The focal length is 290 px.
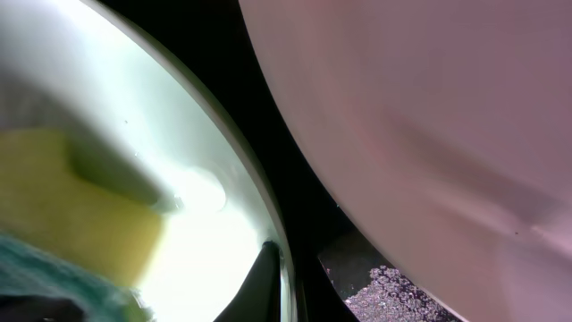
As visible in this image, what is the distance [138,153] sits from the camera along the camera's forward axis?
0.334 feet

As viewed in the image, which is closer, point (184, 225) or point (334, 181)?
point (334, 181)

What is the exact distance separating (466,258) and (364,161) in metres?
0.046

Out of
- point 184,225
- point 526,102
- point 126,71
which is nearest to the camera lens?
point 526,102

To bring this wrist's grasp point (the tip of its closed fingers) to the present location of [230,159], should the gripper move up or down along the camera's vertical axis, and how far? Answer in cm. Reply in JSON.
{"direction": "up", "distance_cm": 3.5}

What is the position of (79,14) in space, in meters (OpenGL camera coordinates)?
(-0.058, 0.041, -0.081)

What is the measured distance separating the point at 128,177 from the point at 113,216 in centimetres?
1.9

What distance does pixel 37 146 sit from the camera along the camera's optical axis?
10.6 centimetres

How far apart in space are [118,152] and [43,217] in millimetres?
43

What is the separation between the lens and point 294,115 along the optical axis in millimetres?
84

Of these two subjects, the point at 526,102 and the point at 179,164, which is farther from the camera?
the point at 179,164

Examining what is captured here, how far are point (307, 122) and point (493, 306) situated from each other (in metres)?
0.087

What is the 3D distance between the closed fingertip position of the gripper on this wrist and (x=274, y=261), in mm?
20

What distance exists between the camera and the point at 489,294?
0.308 ft

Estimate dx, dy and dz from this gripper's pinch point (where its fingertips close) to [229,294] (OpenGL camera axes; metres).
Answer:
(-0.022, -0.019, -0.021)

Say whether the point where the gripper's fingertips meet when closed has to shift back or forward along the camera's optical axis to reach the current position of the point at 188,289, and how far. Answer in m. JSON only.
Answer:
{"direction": "forward", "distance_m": 0.027}

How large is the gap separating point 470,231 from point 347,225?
0.122ft

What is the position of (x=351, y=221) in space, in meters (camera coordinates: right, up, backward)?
(0.022, -0.020, -0.094)

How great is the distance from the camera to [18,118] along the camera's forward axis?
0.340ft

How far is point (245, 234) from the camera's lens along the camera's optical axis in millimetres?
102

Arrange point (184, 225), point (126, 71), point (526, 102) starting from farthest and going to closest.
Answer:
1. point (184, 225)
2. point (126, 71)
3. point (526, 102)

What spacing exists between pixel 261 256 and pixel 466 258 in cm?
6.6

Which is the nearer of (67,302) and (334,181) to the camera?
(334,181)

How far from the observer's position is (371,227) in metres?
0.093

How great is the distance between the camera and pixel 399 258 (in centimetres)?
9.5

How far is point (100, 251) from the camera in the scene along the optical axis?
0.118m

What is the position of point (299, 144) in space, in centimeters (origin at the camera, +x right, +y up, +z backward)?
(0.5, 0.5, -8.7)
